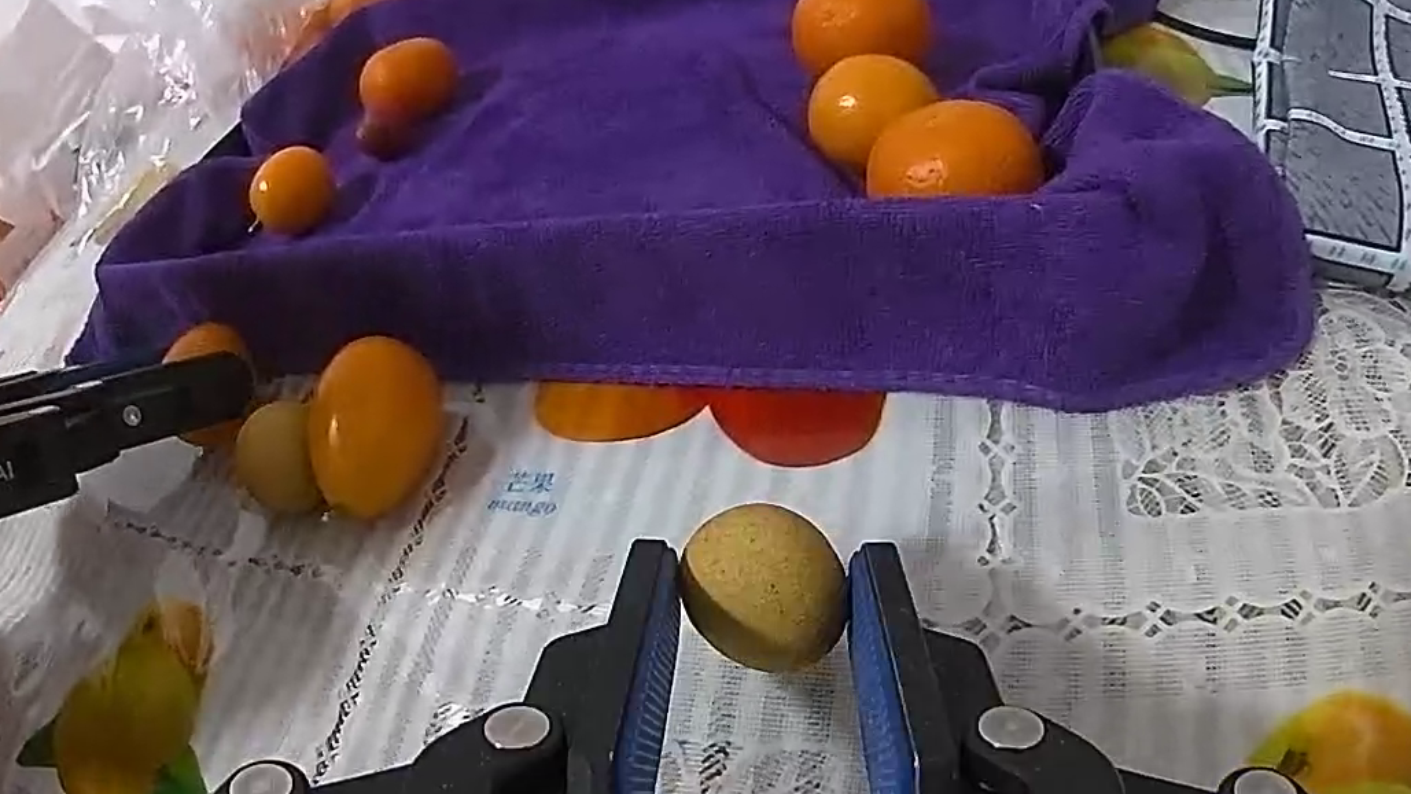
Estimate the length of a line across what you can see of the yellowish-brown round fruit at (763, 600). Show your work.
Physical size ≈ 2.3 cm
Opposite edges: (763, 504), (763, 669)
Size in pixels = 669 - 504 = 165 px
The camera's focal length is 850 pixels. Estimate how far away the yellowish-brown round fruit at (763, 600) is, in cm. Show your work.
Distance = focal length · physical size / size in pixels = 850 · 2.3 / 165 = 11.8 cm
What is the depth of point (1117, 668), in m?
0.121
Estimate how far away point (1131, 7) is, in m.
0.260
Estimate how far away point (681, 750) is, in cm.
12.9
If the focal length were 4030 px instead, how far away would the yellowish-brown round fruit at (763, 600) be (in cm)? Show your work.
Distance = focal length · physical size / size in pixels = 4030 · 2.3 / 165 = 56.2 cm
